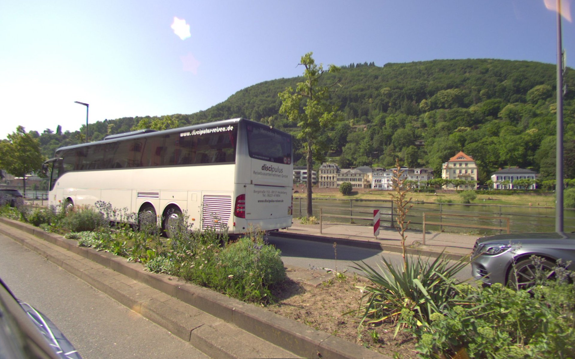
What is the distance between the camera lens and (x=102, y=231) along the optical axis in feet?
27.9

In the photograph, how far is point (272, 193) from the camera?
315 inches

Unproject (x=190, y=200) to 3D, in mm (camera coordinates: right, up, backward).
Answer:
(-2587, -598, -8386)

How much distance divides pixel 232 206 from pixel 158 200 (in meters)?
3.16

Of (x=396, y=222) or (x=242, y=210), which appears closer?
(x=242, y=210)

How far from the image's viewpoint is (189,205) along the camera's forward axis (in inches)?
331

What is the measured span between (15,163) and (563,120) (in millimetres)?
43105

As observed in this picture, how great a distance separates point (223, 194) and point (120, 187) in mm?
5174

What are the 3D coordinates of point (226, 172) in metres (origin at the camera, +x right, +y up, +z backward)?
(-1.45, 0.14, -7.66)

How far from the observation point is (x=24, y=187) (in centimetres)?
3339

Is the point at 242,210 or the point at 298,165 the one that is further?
the point at 298,165

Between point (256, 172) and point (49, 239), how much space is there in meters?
5.00

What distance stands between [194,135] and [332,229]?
6.30 m

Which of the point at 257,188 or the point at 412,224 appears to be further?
the point at 412,224

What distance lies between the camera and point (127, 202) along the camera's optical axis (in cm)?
1031

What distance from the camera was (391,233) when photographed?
425 inches

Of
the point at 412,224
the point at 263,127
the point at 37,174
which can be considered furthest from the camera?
the point at 37,174

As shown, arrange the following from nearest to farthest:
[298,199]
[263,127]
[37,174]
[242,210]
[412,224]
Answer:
[242,210] < [263,127] < [298,199] < [412,224] < [37,174]

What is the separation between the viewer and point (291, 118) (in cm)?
1238

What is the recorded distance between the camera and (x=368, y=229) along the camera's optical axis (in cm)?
1184

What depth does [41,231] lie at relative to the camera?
776cm

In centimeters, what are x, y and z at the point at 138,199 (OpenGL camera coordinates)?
(-481, -68, -993)

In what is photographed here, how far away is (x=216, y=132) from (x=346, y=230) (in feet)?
20.9
